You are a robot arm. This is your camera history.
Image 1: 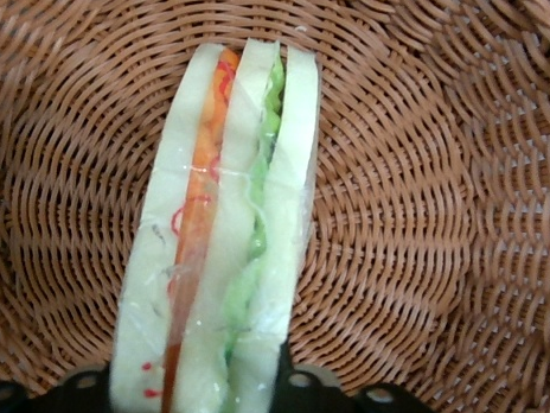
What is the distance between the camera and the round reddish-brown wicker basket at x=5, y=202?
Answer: Roughly 207 mm
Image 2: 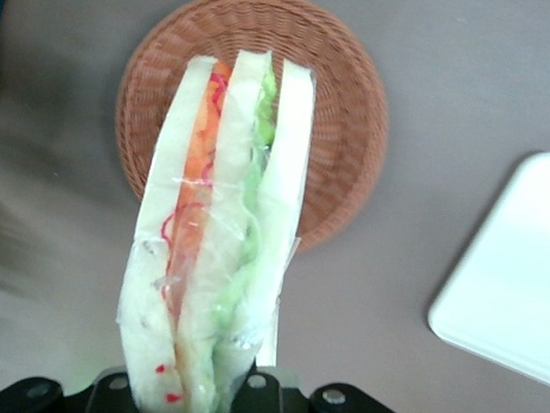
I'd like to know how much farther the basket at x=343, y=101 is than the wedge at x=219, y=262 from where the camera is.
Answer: Roughly 405 mm
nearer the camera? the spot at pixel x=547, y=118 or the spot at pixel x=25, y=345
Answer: The spot at pixel x=547, y=118
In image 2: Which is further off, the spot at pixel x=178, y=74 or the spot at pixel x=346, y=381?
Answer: The spot at pixel x=346, y=381
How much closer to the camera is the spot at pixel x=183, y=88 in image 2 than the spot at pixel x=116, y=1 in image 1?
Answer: 39 mm
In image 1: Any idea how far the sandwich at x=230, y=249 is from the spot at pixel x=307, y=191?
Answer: Roughly 33 mm
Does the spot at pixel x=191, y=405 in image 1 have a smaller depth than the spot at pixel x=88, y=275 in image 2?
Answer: Yes
